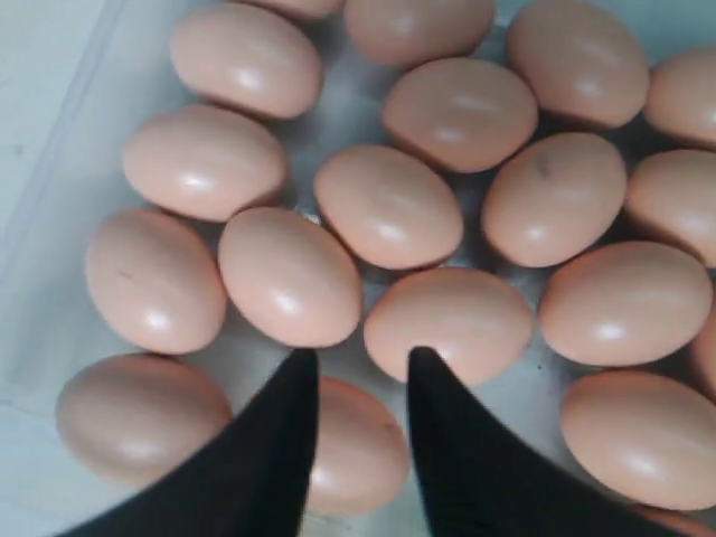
is it lined up with the brown egg at pixel (461, 112) within 0.041 m or not
no
Along the approach vector, what's the offset from the TCP to the brown egg at pixel (461, 112)? I need it in m.
0.096
